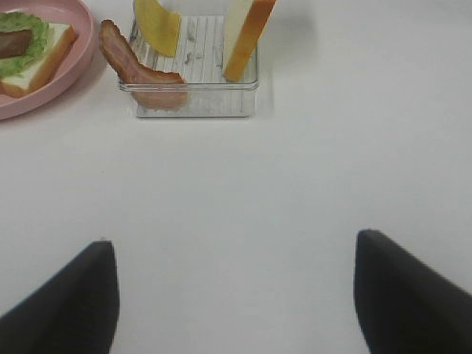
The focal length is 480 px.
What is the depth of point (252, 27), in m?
0.44
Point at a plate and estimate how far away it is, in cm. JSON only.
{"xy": [55, 6], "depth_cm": 57.9}
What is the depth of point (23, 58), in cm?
50.1
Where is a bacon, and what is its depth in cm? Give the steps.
Location: (119, 54)
Edges: (99, 41), (180, 106)
Span in pixels = √((180 - 99)² + (106 - 41)²) = 104 px
Real span ≈ 9.4 cm
Depth = focal length · real span / span in pixels = 480 · 9.4 / 104 = 43.4 cm
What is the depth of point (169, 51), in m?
0.54
